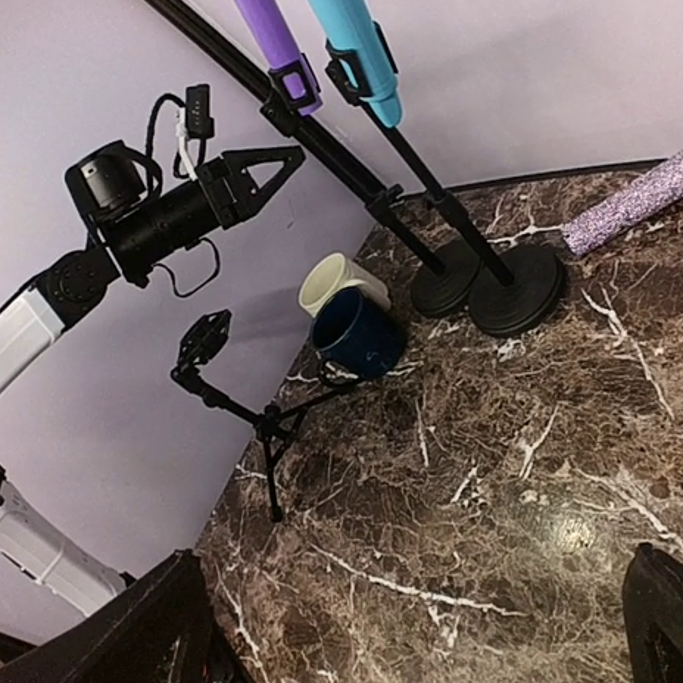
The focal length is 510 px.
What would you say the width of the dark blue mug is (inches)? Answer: 4.5 in
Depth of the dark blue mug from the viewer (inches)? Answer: 22.2 in
